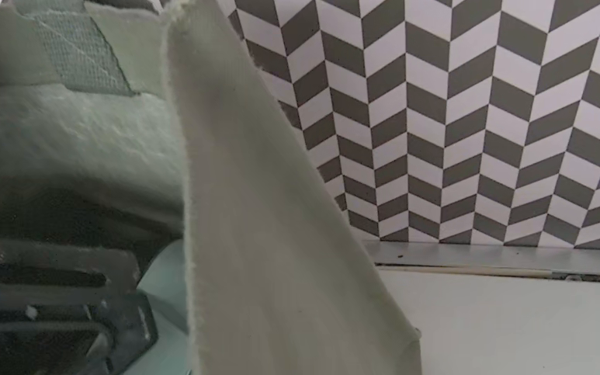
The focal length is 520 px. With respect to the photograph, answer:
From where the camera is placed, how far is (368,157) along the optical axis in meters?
0.41

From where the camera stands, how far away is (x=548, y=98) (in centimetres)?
35.9

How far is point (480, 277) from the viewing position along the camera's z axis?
1.494ft

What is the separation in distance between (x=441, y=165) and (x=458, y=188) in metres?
0.03

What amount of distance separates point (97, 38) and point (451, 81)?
0.25 m

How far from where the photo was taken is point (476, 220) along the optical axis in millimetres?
444

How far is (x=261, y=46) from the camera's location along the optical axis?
0.35 m

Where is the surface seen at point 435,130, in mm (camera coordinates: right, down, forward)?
(87, -32, 386)

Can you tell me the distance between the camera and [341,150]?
0.41m

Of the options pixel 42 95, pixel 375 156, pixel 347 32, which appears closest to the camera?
pixel 42 95

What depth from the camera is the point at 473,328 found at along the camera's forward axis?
0.43m

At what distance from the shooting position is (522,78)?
1.150 ft

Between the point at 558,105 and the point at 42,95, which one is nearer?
the point at 42,95

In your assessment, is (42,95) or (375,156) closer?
(42,95)

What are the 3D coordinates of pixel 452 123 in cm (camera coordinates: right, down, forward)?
(9.6, -3.6, 37.9)

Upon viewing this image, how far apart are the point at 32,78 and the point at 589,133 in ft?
1.09

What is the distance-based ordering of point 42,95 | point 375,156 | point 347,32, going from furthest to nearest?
point 375,156, point 347,32, point 42,95

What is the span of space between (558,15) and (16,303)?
303 millimetres

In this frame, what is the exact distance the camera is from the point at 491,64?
34.7 cm

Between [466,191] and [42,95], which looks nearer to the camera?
[42,95]

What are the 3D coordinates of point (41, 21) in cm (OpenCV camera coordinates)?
(-8.1, -4.8, 15.9)

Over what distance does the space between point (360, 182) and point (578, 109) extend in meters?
0.14

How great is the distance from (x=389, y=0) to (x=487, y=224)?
0.20 meters
